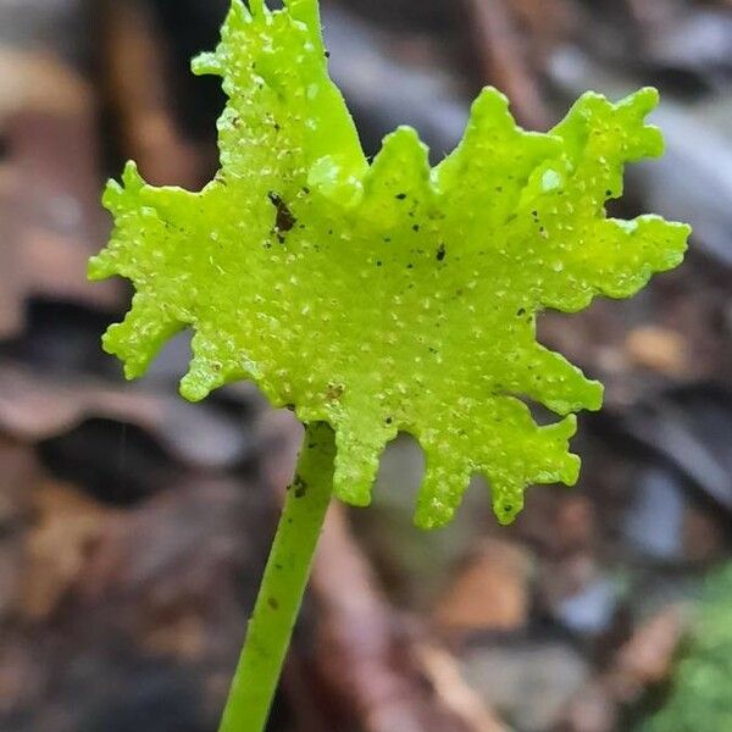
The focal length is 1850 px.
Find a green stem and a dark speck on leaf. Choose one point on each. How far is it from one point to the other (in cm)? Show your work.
Green stem: pixel (282, 584), depth ≈ 11.9 cm
Dark speck on leaf: pixel (282, 214), depth ≈ 10.9 cm
Gap across the image ≈ 2.3 cm
Depth gap = 11.9 - 10.9 = 1.0 cm
Distance = sqrt(gap across the image^2 + depth gap^2) = sqrt(2.3^2 + 1.0^2) = 2.5 cm
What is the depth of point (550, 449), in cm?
11.3
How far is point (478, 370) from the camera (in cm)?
11.2
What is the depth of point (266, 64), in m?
0.107
